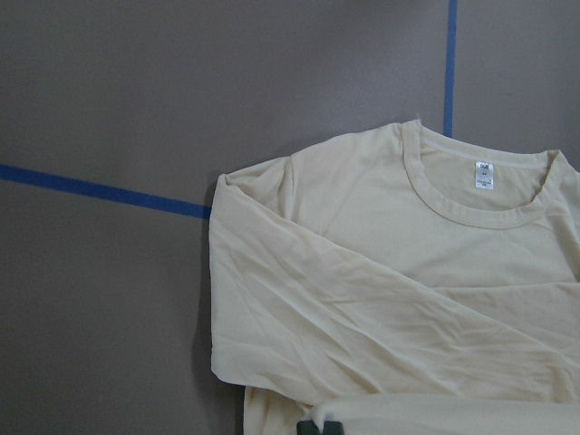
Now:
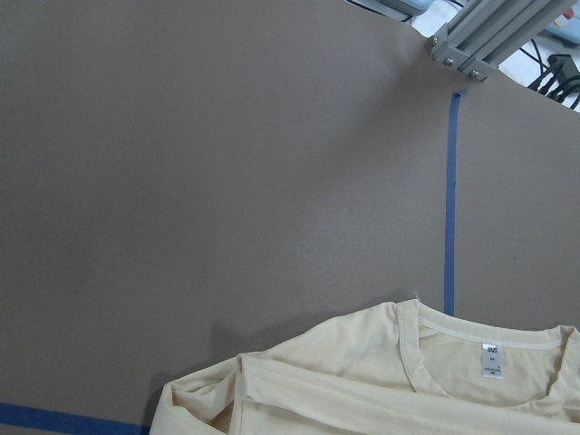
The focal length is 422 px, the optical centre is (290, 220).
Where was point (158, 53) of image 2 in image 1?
out of view
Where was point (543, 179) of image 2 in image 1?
[539, 26]
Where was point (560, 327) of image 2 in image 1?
[547, 152]
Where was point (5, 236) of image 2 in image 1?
[81, 62]
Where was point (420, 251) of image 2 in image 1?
[422, 84]
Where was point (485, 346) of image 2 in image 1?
[478, 163]
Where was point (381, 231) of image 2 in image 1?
[388, 67]
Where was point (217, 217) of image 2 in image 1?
[246, 51]
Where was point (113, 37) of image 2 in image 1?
out of view
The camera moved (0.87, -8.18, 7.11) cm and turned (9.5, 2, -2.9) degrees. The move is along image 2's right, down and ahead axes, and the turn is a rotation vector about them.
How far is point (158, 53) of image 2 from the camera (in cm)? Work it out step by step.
In image 1: out of view, so can't triangulate
Estimated depth ≈ 32.7 cm
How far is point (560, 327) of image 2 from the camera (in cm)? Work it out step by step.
In image 1: (547, 152)
Lens distortion: small
With the camera's turn undone = (547, 152) rotated by (-9.5, -2, 2.9) degrees = (526, 235)
Parallax in y = 235 - 327 = -92 px
Pixels from centre = 235 - 220 = 15 px
Depth = (focal length * move down - pixels from centre * move ahead) / parallax = (422 * (-8.18) - 15 * 7.11) / (-92) = (-3451.96 - 106.65) / (-92) = -3558.61 / (-92) = 38.7 cm
